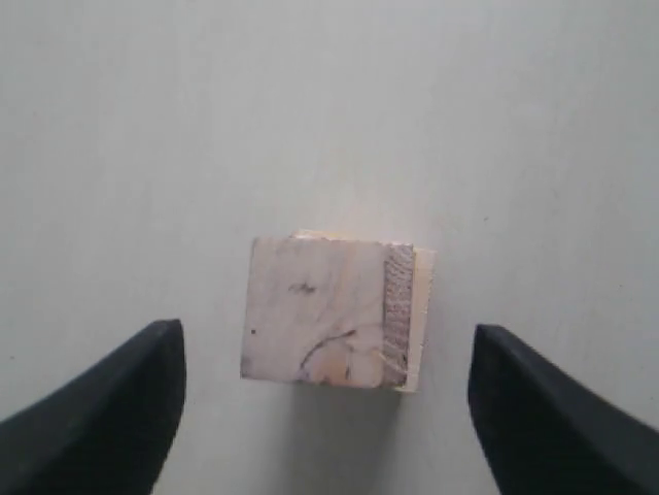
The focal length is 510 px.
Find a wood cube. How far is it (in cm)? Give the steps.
Position in the image: (337, 306)
Endpoints: (329, 384), (344, 238)
Apparent size = sqrt((344 - 329)^2 + (384 - 238)^2) = 147 px
Physical size ≈ 3.9 cm
Distance = focal length * physical size / apparent size = 510 * 3.9 / 147 = 13.5 cm
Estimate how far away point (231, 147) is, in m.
0.387
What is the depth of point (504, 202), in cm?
36.3
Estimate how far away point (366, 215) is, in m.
0.371
